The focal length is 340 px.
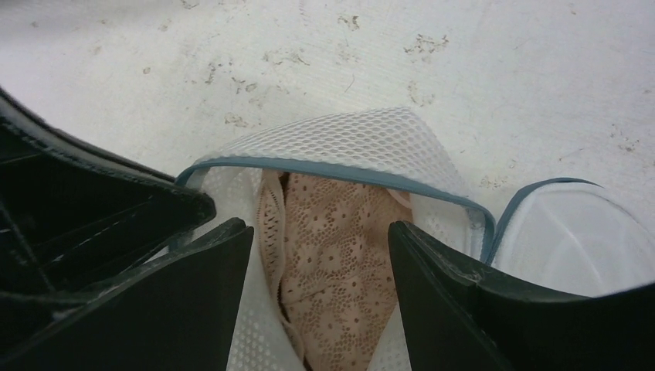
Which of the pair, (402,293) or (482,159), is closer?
(402,293)

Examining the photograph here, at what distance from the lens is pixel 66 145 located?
125mm

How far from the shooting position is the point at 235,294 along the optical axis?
0.128 m

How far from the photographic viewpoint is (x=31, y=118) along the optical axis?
4.95 inches

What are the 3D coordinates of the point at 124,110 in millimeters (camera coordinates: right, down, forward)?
(-173, -64, 287)

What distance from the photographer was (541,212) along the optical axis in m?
0.236

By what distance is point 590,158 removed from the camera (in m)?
0.244

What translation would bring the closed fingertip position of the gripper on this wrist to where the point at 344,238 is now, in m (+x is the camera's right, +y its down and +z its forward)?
(0.015, 0.014, 0.053)

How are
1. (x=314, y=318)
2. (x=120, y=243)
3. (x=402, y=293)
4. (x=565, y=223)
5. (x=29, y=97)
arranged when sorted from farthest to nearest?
1. (x=29, y=97)
2. (x=565, y=223)
3. (x=314, y=318)
4. (x=120, y=243)
5. (x=402, y=293)

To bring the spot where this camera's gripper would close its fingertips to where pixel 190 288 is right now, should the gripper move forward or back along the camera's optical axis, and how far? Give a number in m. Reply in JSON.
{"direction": "back", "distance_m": 0.063}

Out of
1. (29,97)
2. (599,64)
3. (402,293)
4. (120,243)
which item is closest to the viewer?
(402,293)

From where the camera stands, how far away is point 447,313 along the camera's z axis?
81mm

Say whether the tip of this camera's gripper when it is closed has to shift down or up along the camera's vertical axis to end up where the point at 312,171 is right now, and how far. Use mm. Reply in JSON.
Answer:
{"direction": "up", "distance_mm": 24}

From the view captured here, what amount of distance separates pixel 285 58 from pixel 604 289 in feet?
0.953

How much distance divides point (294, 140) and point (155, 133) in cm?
18.3

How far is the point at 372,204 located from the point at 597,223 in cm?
16.4

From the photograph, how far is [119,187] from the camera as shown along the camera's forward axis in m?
0.139

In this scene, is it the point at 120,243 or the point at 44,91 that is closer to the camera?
the point at 120,243

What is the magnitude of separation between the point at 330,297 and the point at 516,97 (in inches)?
8.23

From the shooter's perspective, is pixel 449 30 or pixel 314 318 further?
pixel 449 30

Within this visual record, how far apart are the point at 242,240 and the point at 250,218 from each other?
0.046 metres

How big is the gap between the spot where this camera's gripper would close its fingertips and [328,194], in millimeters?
52

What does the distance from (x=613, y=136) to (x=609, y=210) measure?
0.058 m

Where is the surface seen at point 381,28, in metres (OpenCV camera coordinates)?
(0.049, -0.136, 0.289)

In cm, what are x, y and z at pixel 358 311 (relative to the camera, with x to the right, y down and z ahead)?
(2.0, 7.6, 20.1)

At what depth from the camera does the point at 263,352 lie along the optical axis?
0.168 m

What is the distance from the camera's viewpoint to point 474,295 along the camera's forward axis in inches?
2.67
